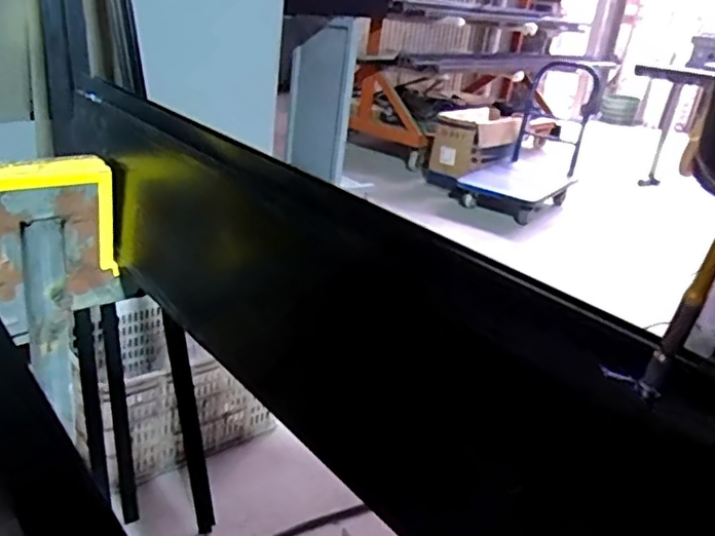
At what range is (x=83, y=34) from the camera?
1.282 m

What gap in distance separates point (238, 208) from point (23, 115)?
1.056 meters

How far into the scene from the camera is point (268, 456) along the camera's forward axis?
1.600m

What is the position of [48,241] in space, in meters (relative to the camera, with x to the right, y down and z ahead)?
(-0.269, -0.023, 0.536)

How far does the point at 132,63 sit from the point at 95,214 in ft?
3.470

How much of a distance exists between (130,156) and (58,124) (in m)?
0.876

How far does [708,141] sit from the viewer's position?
0.199m

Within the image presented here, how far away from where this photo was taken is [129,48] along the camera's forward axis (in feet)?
4.715

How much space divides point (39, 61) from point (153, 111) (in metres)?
0.958

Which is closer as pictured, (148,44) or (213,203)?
(213,203)

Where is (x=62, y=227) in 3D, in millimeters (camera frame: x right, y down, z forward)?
(-259, -35, 539)

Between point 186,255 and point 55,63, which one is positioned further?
point 55,63

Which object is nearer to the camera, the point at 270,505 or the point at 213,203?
the point at 213,203

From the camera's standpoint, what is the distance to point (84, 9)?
124.5 centimetres

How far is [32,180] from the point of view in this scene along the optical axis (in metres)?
0.508

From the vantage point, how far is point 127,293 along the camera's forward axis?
0.614m

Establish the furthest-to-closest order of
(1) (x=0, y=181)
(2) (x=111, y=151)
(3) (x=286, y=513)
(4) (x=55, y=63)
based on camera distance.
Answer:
(3) (x=286, y=513)
(4) (x=55, y=63)
(2) (x=111, y=151)
(1) (x=0, y=181)

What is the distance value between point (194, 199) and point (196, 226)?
0.025 metres

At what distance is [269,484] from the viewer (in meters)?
1.500

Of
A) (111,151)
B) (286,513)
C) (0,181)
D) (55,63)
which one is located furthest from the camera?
(286,513)

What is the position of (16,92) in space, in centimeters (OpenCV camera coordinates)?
(-75.3, -38.7, 134.5)

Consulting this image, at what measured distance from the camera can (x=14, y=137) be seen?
1.415 m

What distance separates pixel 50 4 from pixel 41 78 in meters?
0.168
